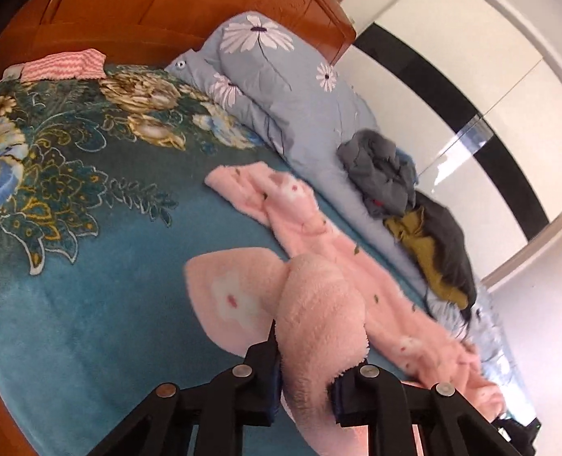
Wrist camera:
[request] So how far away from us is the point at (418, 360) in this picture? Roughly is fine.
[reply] 0.31 m
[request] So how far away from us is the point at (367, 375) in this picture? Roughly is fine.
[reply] 0.07 m
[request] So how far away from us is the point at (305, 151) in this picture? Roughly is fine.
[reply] 0.56 m
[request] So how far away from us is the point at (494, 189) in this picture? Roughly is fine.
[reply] 1.34 m
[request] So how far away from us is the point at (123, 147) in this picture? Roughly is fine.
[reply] 0.31 m
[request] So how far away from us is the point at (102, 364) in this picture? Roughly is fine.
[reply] 0.14 m
